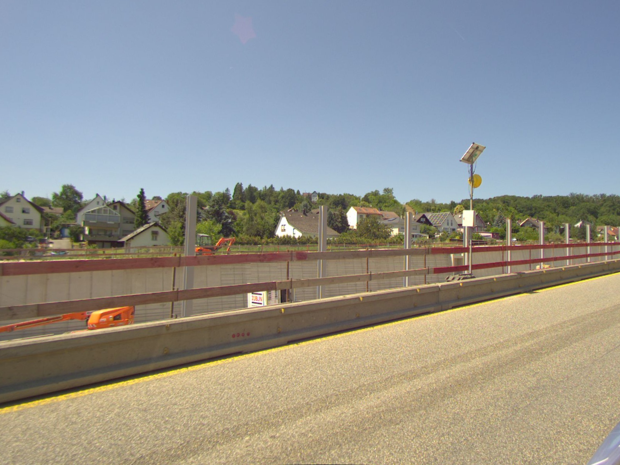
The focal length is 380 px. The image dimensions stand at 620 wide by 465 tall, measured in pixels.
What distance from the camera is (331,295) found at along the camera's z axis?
1630 inches

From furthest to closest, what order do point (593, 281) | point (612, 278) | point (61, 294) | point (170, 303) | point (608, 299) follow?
point (170, 303) → point (61, 294) → point (612, 278) → point (593, 281) → point (608, 299)

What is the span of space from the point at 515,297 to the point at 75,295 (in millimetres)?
28668

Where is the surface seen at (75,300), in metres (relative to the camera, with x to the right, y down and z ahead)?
(-16.43, 4.61, 27.77)

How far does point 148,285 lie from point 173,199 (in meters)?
53.7

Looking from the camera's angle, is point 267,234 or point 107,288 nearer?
point 107,288

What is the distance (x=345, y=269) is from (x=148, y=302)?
21.1m

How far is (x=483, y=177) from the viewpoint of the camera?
31.9 ft

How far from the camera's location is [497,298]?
346 inches

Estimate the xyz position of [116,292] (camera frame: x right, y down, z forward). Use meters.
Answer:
(-14.40, 4.28, 29.39)

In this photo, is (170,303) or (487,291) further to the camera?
(170,303)

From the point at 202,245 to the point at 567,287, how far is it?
28089 mm

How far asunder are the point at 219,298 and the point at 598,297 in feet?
96.5

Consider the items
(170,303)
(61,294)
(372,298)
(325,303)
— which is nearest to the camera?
(61,294)

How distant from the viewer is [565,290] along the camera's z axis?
32.9ft

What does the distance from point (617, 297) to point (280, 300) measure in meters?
21.6

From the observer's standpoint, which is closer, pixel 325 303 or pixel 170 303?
pixel 170 303

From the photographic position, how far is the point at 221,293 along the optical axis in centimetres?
3423

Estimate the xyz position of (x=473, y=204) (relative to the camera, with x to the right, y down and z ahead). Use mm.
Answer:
(4208, -697, 9722)

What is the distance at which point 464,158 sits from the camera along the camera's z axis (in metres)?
9.75

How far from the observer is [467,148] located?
956 centimetres

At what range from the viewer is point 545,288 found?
34.3 ft

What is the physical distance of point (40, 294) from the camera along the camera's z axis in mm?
26675
